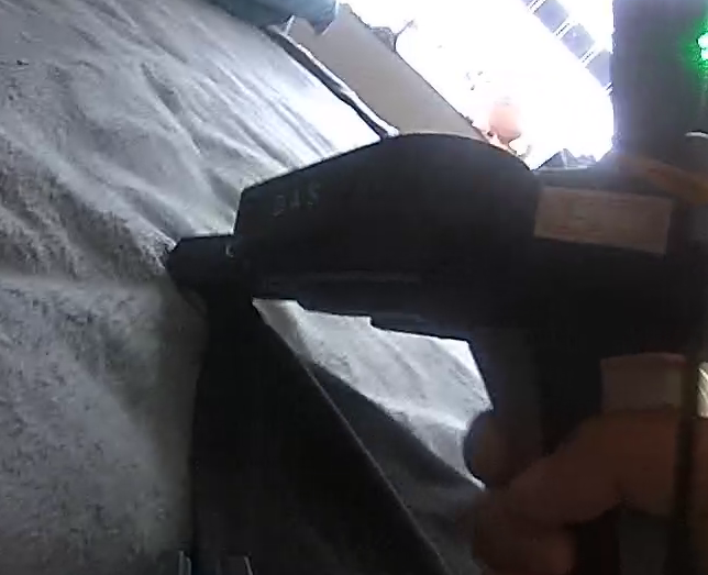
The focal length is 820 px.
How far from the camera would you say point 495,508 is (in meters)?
0.200

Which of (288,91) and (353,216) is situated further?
(288,91)

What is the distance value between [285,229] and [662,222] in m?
0.094

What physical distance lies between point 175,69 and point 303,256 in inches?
13.96

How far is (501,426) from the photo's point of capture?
20.7 cm

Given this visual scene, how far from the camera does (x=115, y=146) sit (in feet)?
1.099

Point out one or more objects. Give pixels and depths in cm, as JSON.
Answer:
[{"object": "dark grey fabric garment", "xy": [269, 444], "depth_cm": 23.1}]

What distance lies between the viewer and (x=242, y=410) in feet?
0.775

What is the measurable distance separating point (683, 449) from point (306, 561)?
0.321 feet

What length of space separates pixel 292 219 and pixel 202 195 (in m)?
0.184

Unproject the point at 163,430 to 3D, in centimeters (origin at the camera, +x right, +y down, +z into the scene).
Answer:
(-4.8, 3.6, 20.4)

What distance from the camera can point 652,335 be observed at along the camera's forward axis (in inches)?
6.86

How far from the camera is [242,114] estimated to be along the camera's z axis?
1.835 feet

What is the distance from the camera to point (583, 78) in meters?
2.643

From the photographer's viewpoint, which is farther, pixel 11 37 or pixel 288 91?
pixel 288 91

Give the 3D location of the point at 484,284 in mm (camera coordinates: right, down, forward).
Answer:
(29, -1, 180)

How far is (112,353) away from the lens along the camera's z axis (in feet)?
0.695

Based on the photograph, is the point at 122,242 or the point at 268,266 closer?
the point at 268,266
